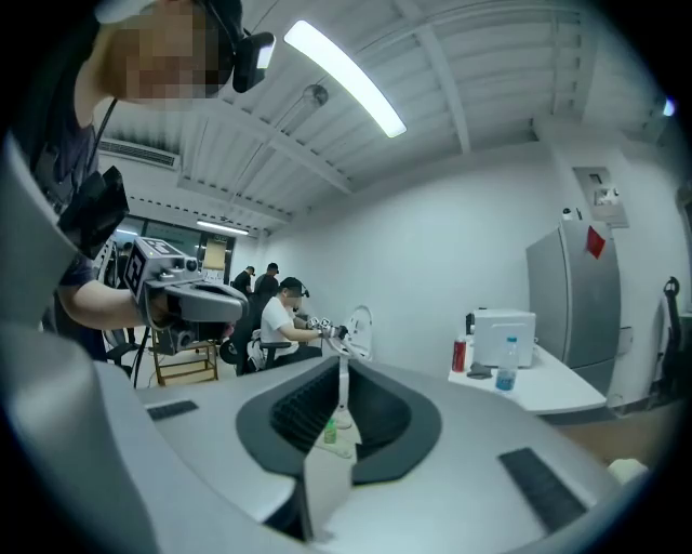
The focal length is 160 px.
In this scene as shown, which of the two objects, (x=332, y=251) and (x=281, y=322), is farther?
(x=332, y=251)

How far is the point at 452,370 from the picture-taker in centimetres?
61.5

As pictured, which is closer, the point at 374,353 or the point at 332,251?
the point at 374,353

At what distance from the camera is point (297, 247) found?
3.232 m

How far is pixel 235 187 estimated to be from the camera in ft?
7.870

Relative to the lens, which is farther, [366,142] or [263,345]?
[366,142]

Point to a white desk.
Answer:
[529,388]

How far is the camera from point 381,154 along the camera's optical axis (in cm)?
182.2

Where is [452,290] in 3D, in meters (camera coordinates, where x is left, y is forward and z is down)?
(-1.023, 1.385, 0.146)

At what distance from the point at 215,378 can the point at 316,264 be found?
2.182 metres

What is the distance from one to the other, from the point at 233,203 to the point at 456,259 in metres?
3.677

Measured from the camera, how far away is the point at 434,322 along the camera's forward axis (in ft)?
4.795

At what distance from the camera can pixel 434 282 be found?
4.966ft

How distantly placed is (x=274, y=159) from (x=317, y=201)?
1.224 metres

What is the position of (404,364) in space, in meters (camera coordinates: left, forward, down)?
(-0.653, 1.591, 0.970)

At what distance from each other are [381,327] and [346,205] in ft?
6.211

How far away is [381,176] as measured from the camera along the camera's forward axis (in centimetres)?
211.8

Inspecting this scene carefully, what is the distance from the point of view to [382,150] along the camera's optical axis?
176.3cm
